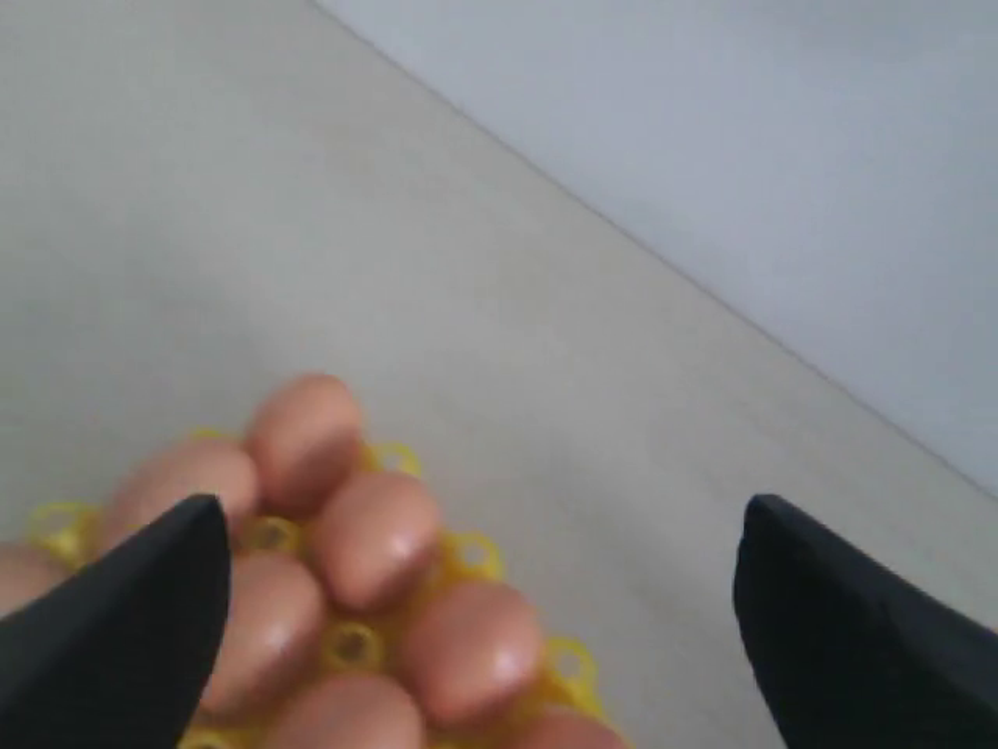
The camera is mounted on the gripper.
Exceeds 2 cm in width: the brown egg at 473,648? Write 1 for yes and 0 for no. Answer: 1
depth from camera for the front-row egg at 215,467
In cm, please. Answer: About 24.4 cm.
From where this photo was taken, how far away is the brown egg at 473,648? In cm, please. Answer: About 21.9 cm.
